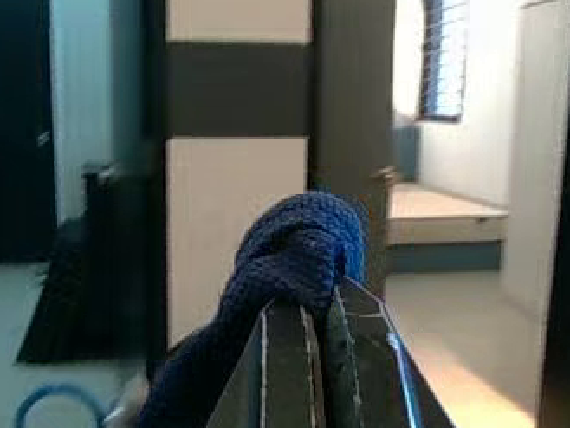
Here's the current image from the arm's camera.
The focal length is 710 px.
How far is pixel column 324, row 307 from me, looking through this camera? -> approx. 91 mm
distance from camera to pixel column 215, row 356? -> approx. 101 mm
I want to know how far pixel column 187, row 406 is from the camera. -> approx. 103 mm
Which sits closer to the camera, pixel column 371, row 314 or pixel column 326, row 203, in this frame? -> pixel column 371, row 314
